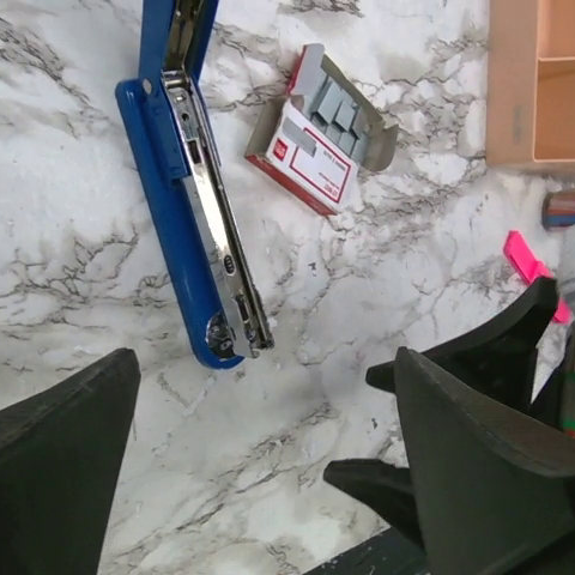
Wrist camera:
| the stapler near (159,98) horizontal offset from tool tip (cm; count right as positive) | -4.8 |
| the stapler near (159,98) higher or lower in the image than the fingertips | higher |
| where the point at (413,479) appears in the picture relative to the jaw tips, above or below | below |
